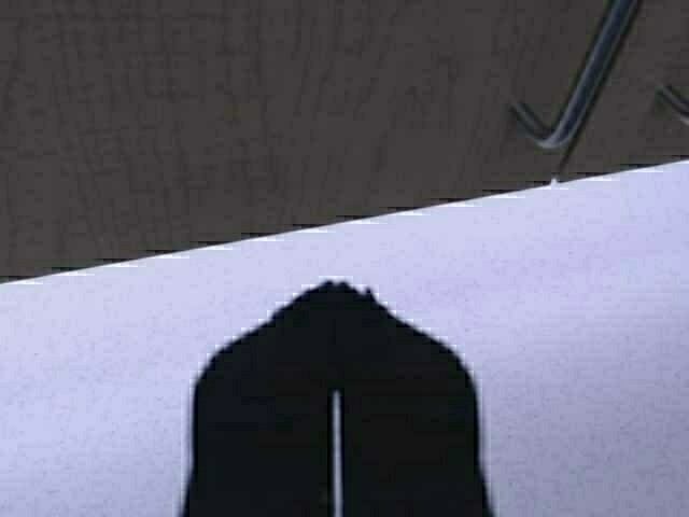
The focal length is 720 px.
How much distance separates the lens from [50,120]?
0.651 ft

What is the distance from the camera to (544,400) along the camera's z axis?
23.36 inches

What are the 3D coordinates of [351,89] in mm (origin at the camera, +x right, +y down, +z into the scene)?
(2, -61, 229)

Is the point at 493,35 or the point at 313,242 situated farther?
the point at 313,242

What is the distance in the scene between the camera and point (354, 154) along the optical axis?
25.1 cm

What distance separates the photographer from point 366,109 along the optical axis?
23.7 cm

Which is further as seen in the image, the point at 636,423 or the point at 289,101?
the point at 636,423

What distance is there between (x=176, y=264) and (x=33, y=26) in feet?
1.546

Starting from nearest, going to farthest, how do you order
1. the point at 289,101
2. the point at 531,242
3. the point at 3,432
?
the point at 289,101, the point at 3,432, the point at 531,242

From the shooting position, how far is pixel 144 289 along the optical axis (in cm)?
62.5

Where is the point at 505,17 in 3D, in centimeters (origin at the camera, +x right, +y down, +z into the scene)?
(5.2, -8.4, 23.0)

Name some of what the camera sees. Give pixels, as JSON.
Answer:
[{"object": "steel handle", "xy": [577, 92]}]

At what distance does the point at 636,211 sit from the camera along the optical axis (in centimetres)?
76.8

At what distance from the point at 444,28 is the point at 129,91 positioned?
99 mm

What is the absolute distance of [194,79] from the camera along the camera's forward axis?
0.207m

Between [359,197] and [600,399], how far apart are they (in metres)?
0.413

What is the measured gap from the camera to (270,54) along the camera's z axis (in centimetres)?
21.0

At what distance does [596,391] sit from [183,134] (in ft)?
1.603
